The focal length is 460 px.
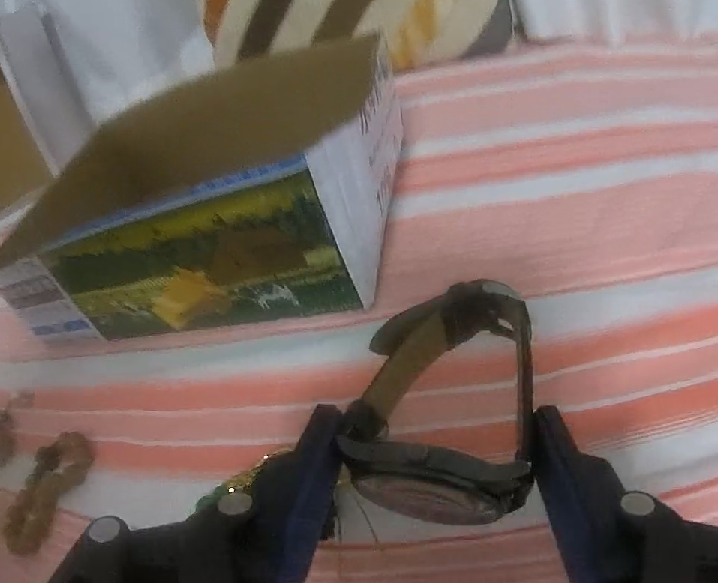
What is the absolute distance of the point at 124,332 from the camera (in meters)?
0.261

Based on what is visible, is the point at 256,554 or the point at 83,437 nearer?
the point at 256,554

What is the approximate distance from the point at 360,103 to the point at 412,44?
1.097 ft

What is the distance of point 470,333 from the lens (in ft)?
0.457

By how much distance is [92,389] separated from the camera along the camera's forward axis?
245mm

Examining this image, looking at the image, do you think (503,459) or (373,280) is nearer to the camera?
(503,459)

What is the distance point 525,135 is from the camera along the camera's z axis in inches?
12.18

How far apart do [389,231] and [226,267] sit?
0.329ft

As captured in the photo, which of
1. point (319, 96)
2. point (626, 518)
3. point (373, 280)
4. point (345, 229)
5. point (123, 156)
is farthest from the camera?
point (123, 156)

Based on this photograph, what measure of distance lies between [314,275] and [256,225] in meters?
0.035

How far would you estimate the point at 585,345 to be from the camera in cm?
16.8

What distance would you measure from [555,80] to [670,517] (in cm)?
41.8

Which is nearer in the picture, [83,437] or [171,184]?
[83,437]

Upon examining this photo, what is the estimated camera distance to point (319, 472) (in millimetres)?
92

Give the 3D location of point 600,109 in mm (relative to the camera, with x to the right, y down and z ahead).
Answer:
(188, -148, 312)

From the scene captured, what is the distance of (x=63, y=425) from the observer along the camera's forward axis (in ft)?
0.761

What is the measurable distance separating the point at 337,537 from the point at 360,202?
0.141 meters

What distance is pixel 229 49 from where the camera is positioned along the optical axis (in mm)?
507

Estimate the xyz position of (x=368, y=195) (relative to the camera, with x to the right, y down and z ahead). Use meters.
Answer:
(0.004, -0.046, 0.216)

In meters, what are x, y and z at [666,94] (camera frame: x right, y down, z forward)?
(0.258, -0.173, 0.306)

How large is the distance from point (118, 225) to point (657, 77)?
450 mm

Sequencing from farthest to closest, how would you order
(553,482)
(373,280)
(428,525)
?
(373,280) → (428,525) → (553,482)

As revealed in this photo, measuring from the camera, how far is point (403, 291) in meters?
0.224
